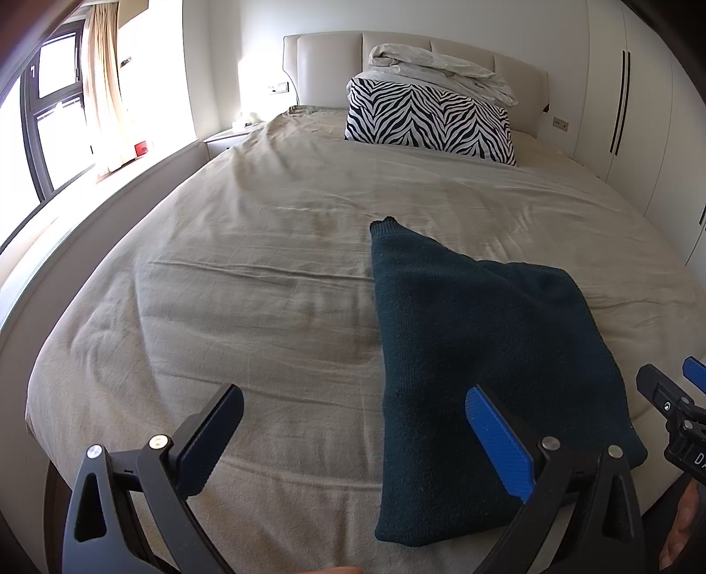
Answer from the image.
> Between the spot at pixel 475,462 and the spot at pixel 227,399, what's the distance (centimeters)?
The estimated distance from the spot at pixel 227,399 to the spot at pixel 475,462 is 14.2 cm.
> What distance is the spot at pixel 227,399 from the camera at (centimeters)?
The spot at pixel 227,399 appears at a camera distance of 9.6 cm.
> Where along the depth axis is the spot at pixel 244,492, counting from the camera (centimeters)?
The spot at pixel 244,492 appears at a camera distance of 14.9 cm.
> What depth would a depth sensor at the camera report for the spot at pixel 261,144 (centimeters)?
Relative to the camera, the spot at pixel 261,144 sits at a depth of 75.2 cm.
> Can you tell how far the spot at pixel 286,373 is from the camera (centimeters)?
From where the picture was taken, the spot at pixel 286,373 is about 21.8 cm away.
